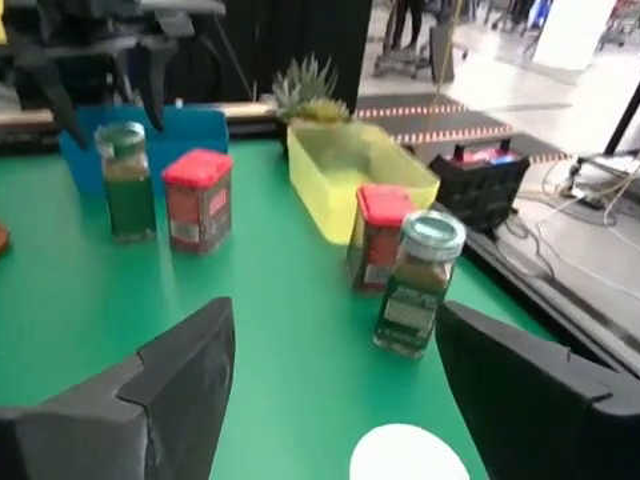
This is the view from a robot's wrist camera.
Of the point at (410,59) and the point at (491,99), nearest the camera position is the point at (491,99).
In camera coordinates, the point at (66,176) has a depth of 52.5 cm.
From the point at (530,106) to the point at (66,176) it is 425.8 cm.
